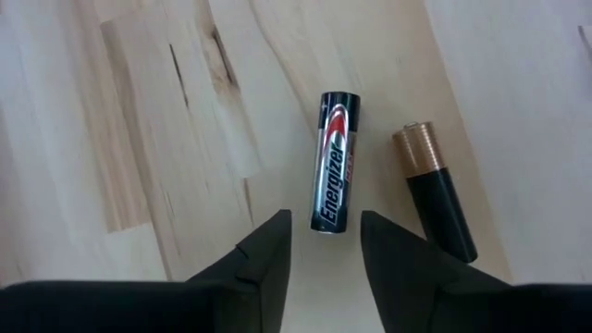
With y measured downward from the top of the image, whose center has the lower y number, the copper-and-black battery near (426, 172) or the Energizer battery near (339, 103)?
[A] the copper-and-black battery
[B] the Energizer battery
B

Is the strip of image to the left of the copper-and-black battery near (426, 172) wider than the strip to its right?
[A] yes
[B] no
A

